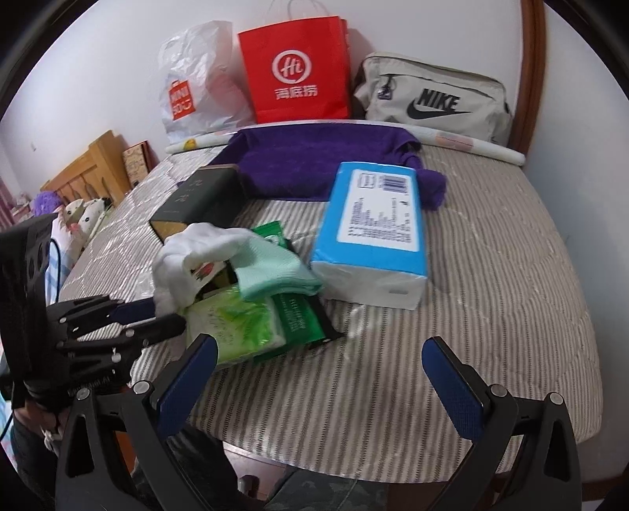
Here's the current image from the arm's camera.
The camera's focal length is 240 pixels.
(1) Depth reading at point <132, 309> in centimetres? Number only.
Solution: 15.9
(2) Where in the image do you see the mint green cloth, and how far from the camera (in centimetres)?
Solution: <271, 267>, 17.4 cm
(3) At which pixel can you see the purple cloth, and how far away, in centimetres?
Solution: <314, 165>, 37.1 cm
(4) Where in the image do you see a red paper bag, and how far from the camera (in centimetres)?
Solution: <294, 71>, 39.8 cm
